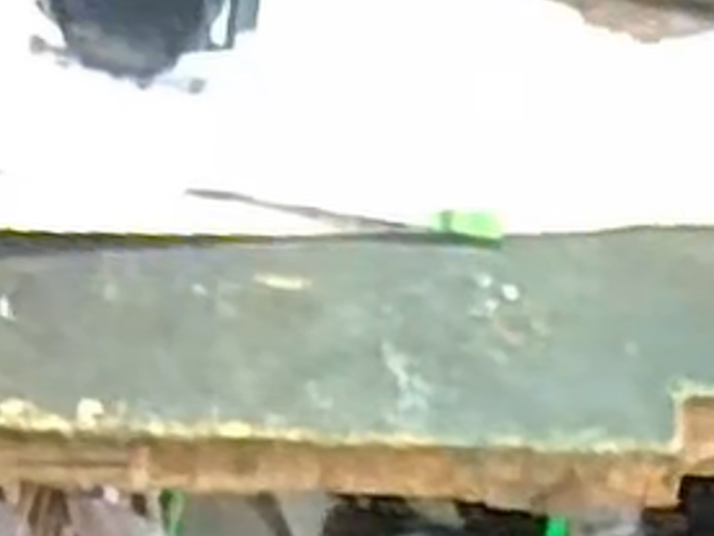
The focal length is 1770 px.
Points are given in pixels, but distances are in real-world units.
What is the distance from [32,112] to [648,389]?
145mm

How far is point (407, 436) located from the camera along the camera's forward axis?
32.8cm

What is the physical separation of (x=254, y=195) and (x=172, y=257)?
0.074 ft

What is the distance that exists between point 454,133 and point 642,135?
4.0 centimetres

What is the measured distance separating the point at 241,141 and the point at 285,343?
58mm

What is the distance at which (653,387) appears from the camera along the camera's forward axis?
1.114 feet

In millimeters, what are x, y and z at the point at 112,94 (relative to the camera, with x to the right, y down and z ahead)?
(-54, -38, 390)

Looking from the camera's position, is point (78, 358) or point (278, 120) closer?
point (78, 358)

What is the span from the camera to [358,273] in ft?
1.18

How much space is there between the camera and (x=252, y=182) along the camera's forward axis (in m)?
0.37

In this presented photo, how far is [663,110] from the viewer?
39.5 cm

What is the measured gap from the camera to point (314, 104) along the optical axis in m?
0.39

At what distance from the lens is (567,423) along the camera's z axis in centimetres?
33.3

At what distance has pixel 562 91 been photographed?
39.9 centimetres

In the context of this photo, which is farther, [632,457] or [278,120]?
[278,120]

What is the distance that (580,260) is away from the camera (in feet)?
1.19

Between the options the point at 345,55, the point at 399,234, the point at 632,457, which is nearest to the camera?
the point at 632,457

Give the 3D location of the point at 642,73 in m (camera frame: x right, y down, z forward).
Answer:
(0.064, -0.043, 0.404)

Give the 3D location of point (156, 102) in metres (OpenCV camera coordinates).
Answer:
(-0.044, -0.037, 0.390)

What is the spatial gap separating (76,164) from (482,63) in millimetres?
97

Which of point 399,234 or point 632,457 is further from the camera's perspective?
point 399,234

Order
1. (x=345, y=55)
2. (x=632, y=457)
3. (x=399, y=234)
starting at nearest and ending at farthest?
1. (x=632, y=457)
2. (x=399, y=234)
3. (x=345, y=55)

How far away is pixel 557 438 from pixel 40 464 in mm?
97
